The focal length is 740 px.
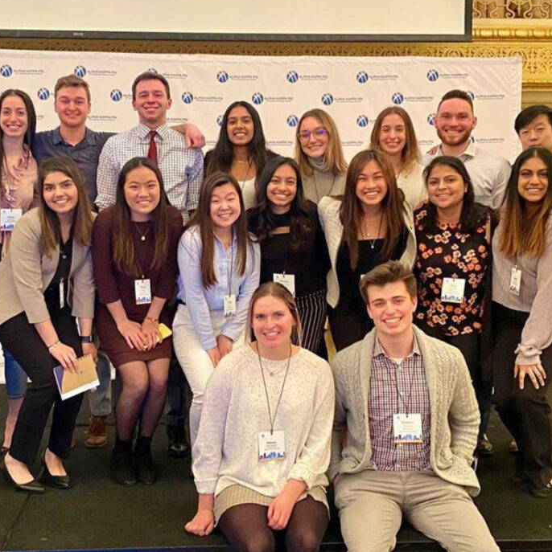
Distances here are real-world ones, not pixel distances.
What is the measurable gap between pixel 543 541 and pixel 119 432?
5.06 ft

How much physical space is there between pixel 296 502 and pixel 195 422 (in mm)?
659

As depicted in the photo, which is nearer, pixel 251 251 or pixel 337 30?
pixel 251 251

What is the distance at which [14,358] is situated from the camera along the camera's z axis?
2762 millimetres

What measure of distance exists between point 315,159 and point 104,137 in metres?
1.00

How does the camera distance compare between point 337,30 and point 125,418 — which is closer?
point 125,418

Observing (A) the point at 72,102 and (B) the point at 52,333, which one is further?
(A) the point at 72,102

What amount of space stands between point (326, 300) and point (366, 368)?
26.5 inches

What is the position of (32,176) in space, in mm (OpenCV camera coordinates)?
(-1011, -415, 3076)

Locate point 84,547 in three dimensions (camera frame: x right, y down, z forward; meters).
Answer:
(-0.58, 0.82, 2.24)

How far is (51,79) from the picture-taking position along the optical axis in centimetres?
506

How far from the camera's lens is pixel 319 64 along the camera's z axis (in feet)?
17.1

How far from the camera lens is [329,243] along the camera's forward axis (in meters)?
2.85

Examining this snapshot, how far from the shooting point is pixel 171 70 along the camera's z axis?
5.10 m

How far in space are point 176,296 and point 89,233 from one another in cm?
41

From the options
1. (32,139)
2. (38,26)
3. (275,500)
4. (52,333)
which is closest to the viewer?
(275,500)

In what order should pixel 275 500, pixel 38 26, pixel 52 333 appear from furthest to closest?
pixel 38 26, pixel 52 333, pixel 275 500

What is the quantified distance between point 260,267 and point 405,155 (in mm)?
880

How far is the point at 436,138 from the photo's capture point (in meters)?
5.33

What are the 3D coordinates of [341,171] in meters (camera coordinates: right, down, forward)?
(0.29, -0.46, 3.21)

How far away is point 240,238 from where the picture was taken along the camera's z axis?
2.77m

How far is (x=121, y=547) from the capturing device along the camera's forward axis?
7.34 ft

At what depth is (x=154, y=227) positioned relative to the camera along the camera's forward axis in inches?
111
